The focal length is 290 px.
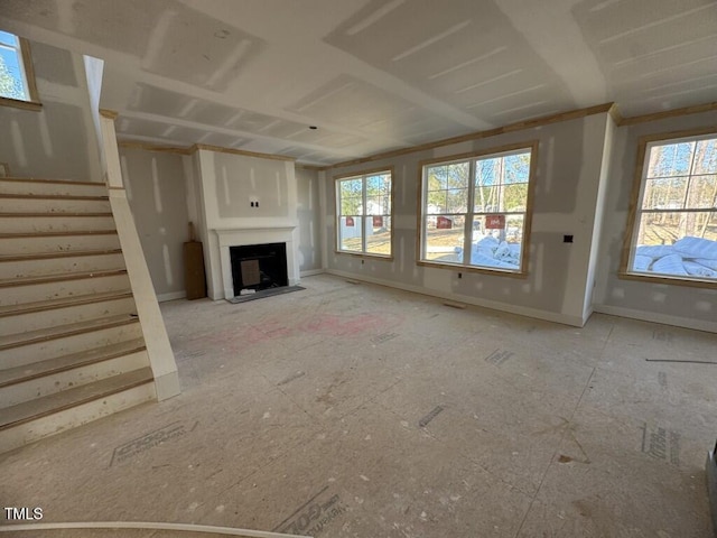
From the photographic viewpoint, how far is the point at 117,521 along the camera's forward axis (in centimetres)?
134

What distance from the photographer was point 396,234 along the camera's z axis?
5.69 m

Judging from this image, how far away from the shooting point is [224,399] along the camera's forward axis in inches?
90.4

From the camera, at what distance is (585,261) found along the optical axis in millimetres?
3580

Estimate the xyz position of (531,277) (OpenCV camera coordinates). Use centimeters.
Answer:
(244, 12, 405)

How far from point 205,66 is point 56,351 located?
8.29 ft

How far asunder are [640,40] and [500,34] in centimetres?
103

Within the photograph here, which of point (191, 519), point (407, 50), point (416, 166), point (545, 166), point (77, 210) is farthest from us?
point (416, 166)

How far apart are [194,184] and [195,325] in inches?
103

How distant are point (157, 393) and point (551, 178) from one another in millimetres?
4875

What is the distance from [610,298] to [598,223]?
1146mm

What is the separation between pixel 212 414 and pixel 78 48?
284cm

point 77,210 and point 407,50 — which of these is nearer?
point 407,50

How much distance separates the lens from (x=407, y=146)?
16.6ft

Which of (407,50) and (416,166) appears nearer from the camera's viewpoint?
(407,50)

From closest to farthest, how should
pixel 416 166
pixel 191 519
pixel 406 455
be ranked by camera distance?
pixel 191 519 → pixel 406 455 → pixel 416 166

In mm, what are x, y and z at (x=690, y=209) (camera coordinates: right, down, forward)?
(3994, -721, 3453)

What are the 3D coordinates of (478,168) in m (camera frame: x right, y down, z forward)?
(1.88, -1.56, 4.48)

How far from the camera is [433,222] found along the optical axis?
5.15m

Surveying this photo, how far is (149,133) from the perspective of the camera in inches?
164

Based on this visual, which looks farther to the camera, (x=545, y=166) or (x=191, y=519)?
(x=545, y=166)

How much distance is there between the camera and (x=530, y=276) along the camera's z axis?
4.06 m

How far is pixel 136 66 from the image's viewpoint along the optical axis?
7.69ft
